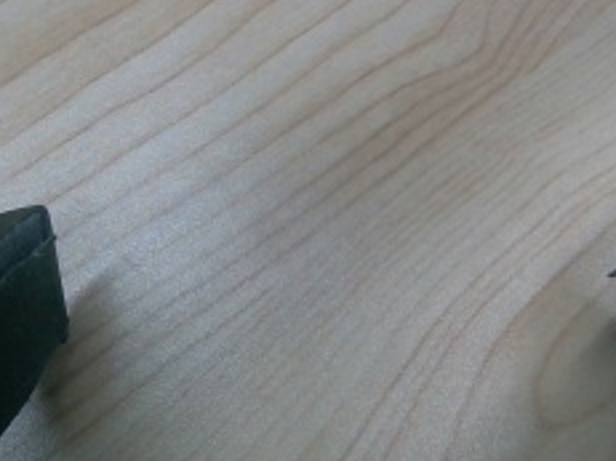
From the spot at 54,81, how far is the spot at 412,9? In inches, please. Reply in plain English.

Looks like 3.1 in.

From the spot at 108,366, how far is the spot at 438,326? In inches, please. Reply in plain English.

Looks like 2.2 in.

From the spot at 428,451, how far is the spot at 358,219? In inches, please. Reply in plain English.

Looks like 1.6 in.

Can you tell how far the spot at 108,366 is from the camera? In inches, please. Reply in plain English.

About 3.8 in.

